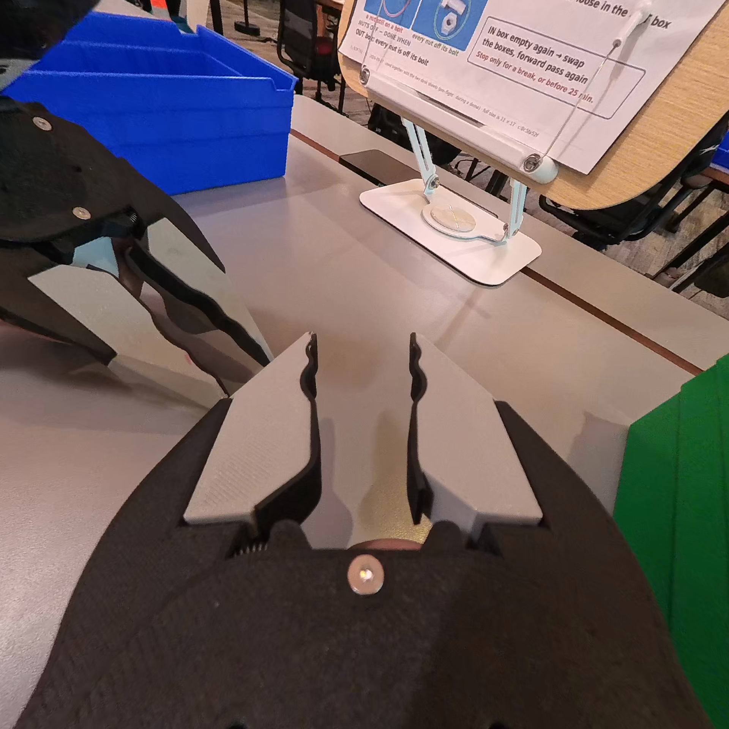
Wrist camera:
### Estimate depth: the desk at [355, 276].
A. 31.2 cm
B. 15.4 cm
A

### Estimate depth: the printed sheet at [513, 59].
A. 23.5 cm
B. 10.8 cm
A

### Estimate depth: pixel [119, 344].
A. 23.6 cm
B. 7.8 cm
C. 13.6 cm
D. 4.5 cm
C

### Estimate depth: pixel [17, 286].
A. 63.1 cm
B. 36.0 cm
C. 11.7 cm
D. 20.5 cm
C

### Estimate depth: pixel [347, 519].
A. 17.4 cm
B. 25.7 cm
A

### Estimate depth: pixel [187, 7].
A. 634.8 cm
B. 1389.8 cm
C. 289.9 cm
C

